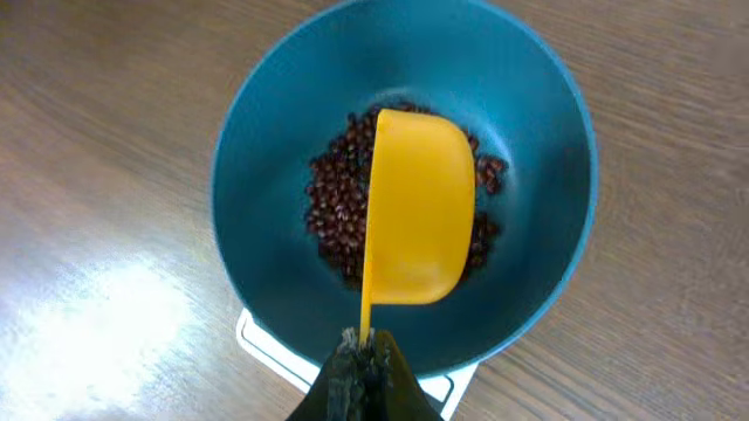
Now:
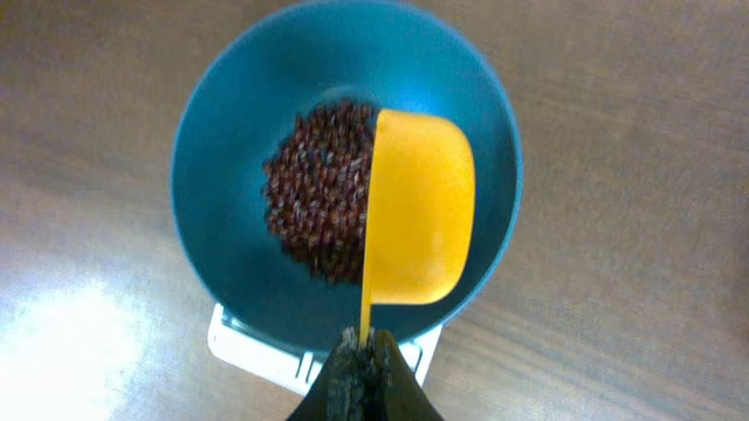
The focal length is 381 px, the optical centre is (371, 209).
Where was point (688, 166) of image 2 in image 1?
out of view
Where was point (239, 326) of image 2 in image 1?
[263, 326]
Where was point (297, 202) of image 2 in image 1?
[340, 205]
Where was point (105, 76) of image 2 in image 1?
[181, 65]
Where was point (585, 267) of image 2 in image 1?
[662, 322]
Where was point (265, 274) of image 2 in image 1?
[295, 275]
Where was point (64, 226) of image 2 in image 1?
[126, 202]
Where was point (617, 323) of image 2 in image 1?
[699, 397]
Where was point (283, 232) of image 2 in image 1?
[321, 234]
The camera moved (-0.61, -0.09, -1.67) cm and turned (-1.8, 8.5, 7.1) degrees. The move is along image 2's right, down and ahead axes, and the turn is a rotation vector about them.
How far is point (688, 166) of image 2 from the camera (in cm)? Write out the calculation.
Same point in image 1: out of view, so can't triangulate
Estimated depth ≈ 24.5 cm
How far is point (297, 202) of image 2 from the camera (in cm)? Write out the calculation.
Same point in image 1: (340, 205)
Lens distortion: small
With the camera's turn undone = (340, 205) rotated by (1.8, -8.5, -7.1) degrees = (281, 200)
Disparity in x = 281 - 297 = -16 px
Pixels from centre = 281 - 371 = -90 px
Depth = (focal length · move right - pixels from centre · move ahead) / disparity = (381 · (-0.61) - (-90) · (-1.67)) / (-16) = (-232.41 - 150.3) / (-16) = -382.71 / (-16) = 23.9 cm
